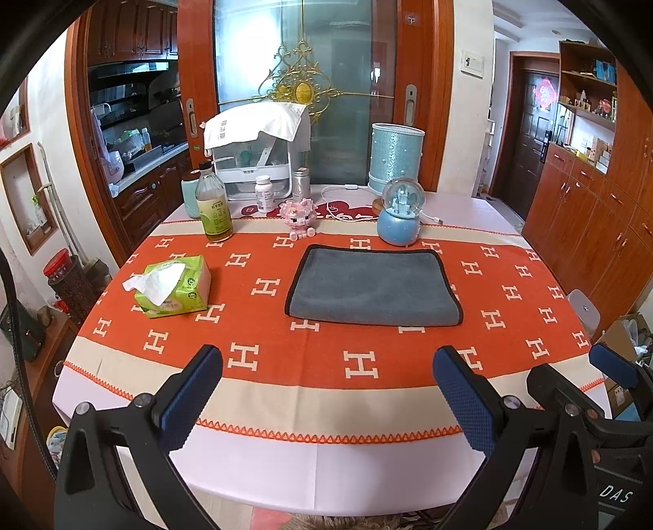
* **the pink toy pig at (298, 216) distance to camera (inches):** 22
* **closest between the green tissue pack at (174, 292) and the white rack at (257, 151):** green tissue pack
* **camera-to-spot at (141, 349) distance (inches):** 13
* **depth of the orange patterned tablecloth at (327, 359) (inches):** 14
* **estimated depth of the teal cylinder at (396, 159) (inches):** 21
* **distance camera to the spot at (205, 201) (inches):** 20
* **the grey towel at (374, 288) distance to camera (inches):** 18
